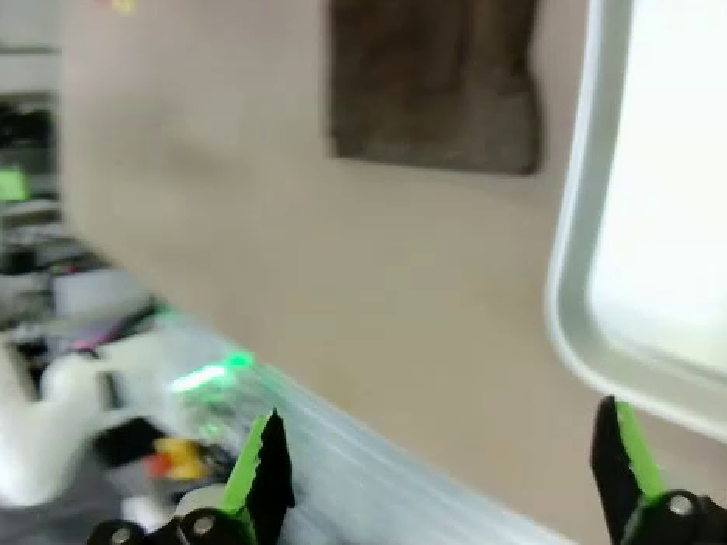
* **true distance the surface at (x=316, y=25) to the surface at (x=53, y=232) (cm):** 208
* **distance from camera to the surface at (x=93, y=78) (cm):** 65
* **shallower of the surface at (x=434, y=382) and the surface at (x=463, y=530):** surface at (x=434, y=382)
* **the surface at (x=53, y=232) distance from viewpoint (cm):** 207
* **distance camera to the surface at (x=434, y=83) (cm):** 33
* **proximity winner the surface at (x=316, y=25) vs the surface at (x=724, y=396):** surface at (x=724, y=396)
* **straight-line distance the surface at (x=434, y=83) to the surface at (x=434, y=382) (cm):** 20
